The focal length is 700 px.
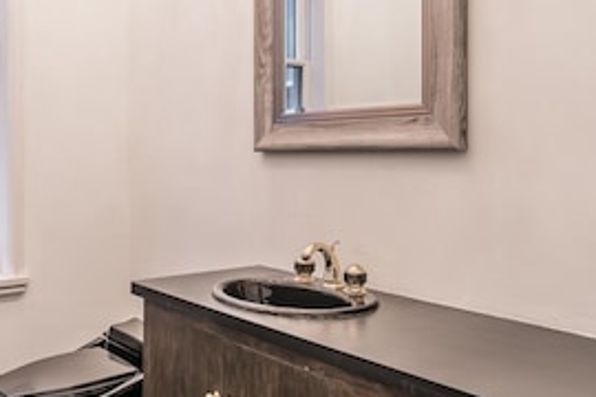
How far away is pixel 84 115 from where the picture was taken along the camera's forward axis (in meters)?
2.97

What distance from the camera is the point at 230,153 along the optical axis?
101 inches

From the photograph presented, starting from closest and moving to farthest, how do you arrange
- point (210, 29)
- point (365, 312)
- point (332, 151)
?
point (365, 312) < point (332, 151) < point (210, 29)

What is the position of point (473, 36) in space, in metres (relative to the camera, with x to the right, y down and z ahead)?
(0.43, -0.41, 1.76)

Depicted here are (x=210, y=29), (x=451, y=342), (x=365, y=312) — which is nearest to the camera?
(x=451, y=342)

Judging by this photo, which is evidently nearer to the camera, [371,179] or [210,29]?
[371,179]

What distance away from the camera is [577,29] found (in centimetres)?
156

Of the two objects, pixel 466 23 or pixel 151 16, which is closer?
pixel 466 23

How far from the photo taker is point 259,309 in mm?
1759

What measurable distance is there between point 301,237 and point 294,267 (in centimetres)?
14

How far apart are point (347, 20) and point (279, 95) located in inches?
13.8

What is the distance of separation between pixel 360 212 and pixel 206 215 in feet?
2.68

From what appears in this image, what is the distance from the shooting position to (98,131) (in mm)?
3015

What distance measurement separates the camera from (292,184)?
2316mm

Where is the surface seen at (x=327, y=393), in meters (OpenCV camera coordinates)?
(0.05, 0.40, 1.51)

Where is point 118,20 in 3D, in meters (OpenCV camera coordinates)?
(-0.82, -0.80, 3.03)

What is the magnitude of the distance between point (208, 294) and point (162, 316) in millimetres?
180

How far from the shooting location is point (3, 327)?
282 centimetres

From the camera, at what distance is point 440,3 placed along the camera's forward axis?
1790 millimetres

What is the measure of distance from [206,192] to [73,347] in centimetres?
98

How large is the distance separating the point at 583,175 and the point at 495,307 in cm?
39

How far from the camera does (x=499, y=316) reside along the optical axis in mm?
1763

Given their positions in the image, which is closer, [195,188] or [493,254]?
[493,254]
